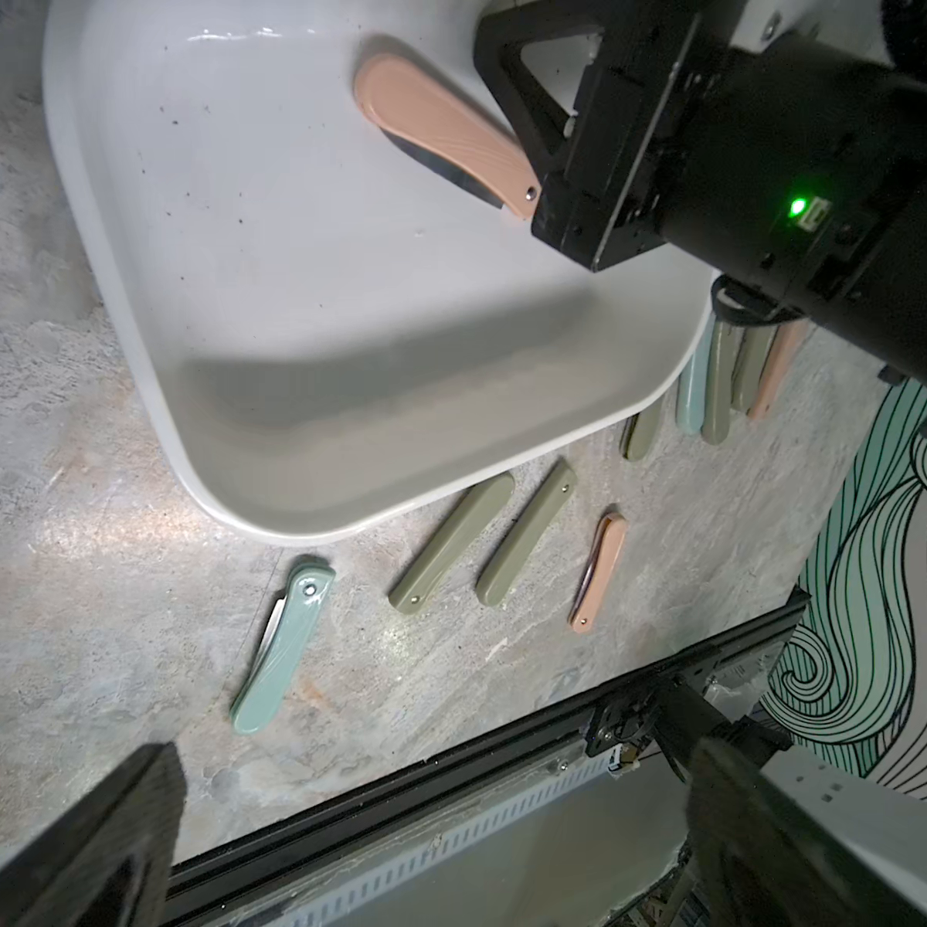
Which way and how far, horizontally and vertically, to line the fingers up with the fruit knife near (435, 120), in centimetres? Right: 0.3 centimetres; up: 11.1 centimetres.
What's the along-axis gap between the gripper tips and the fruit knife near (435, 120), in centimetres? Around 17.5 centimetres.
